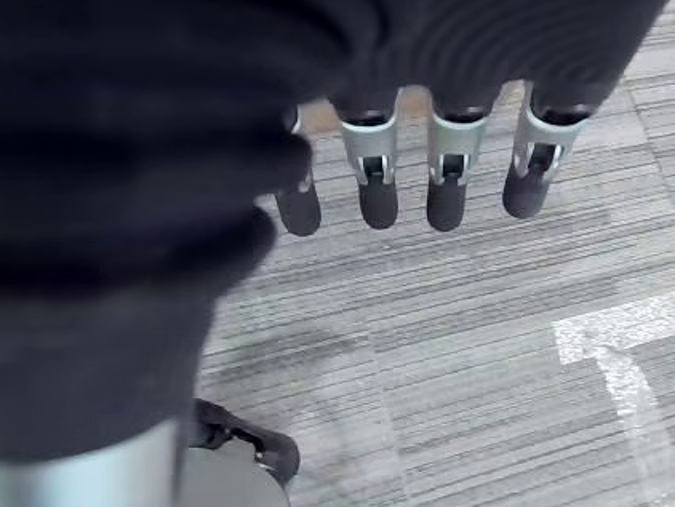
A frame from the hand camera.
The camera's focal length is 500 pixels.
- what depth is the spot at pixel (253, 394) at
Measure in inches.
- 22.7 in
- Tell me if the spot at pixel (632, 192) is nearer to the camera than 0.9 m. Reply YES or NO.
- YES
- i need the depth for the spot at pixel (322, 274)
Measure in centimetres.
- 61.9 cm
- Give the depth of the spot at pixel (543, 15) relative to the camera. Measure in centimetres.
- 7.9 cm
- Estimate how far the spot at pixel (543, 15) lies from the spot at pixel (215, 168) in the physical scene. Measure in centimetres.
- 5.6 cm
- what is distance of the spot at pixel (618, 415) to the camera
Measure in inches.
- 23.3 in
